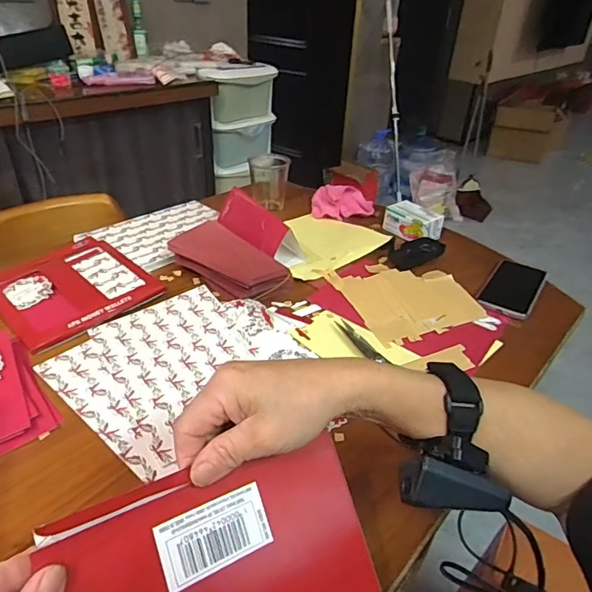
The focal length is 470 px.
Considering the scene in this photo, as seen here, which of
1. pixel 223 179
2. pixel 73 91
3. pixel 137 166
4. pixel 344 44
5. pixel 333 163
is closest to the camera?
pixel 73 91

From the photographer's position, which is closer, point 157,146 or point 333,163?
point 157,146

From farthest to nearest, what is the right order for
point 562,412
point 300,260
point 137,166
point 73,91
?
point 137,166
point 73,91
point 300,260
point 562,412

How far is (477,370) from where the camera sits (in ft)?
1.946

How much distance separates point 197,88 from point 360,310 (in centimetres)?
116.2

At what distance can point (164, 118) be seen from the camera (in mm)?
1510

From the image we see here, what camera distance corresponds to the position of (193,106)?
1.538 meters

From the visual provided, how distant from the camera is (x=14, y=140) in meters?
1.191

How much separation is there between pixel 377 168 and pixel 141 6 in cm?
135.4

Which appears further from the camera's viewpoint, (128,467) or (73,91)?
(73,91)

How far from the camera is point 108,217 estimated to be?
114.3 centimetres

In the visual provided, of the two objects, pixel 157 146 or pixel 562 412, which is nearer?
pixel 562 412

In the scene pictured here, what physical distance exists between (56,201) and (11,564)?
3.314 ft

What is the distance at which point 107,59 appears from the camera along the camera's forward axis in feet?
4.893

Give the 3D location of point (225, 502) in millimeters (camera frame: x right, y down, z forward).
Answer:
(-46, 136, 306)

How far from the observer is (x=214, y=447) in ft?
0.976

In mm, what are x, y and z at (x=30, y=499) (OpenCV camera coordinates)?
(-242, 185, 424)

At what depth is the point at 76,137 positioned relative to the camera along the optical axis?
1.353m

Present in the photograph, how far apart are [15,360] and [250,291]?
296 millimetres

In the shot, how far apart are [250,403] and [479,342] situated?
1.435 feet

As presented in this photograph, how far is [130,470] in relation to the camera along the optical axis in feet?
1.478

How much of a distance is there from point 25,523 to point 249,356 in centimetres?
28.4

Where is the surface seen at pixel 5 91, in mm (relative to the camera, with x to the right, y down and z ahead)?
(-726, -512, 1165)
